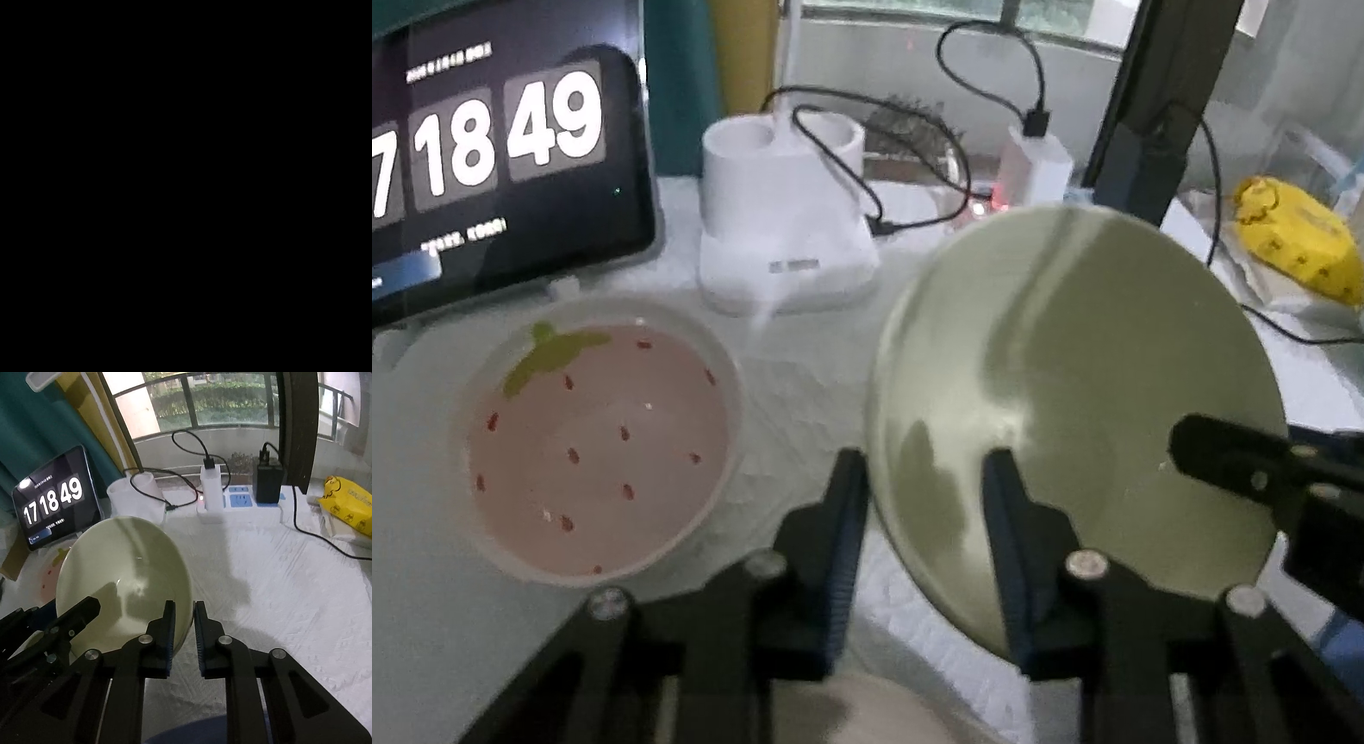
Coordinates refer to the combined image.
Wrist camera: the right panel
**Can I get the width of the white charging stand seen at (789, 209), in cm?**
Something like 9.9 centimetres.

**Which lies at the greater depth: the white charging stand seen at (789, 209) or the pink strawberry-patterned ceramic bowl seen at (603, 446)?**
The white charging stand is further.

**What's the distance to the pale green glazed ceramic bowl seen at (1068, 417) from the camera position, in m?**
About 0.174 metres.

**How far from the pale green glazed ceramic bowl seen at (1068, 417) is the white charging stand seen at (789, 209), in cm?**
They're about 19.1 centimetres apart.

